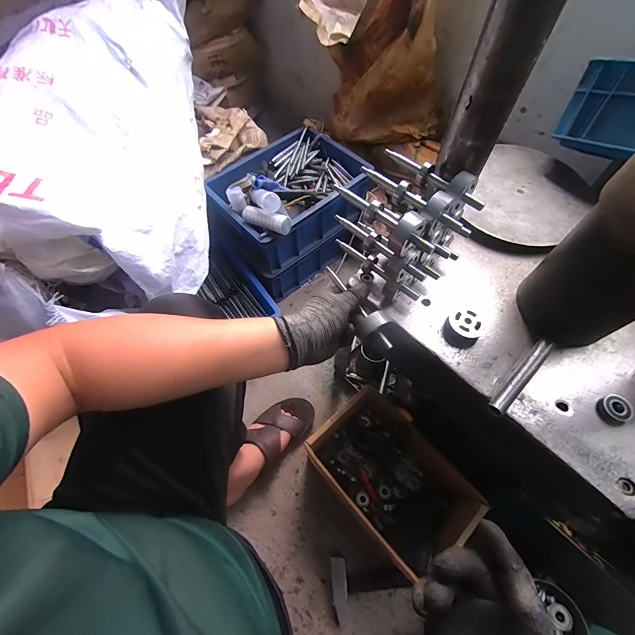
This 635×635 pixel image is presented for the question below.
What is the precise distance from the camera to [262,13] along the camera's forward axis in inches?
53.01

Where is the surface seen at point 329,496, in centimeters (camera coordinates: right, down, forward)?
(2.8, 43.0, 77.5)

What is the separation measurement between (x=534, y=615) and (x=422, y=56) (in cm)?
109.6

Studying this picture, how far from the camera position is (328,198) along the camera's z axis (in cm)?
85.3

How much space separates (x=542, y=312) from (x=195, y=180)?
2.425 ft

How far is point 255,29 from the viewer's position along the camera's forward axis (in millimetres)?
1388

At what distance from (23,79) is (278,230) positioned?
532 mm

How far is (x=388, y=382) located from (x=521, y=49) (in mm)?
691

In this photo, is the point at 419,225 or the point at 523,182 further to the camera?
the point at 523,182

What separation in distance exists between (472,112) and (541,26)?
0.088 m

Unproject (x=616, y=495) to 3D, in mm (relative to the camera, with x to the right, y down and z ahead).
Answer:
(355, 211, 381)

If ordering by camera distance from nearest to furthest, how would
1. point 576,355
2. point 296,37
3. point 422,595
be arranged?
1. point 422,595
2. point 576,355
3. point 296,37

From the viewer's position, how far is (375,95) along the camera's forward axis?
36.18 inches

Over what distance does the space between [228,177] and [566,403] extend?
94.2 centimetres

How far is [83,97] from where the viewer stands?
63.5 centimetres

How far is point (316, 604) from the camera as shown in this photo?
0.684m

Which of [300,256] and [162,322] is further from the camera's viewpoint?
[300,256]

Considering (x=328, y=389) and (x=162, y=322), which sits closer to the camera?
(x=162, y=322)

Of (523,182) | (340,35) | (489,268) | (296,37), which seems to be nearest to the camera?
(489,268)

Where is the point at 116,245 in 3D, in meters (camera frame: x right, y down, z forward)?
(-0.361, -0.129, 0.576)

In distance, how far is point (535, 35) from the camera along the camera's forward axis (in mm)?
309

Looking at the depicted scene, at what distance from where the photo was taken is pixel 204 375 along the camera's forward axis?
1.177 ft

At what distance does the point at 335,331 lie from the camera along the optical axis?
1.293 feet
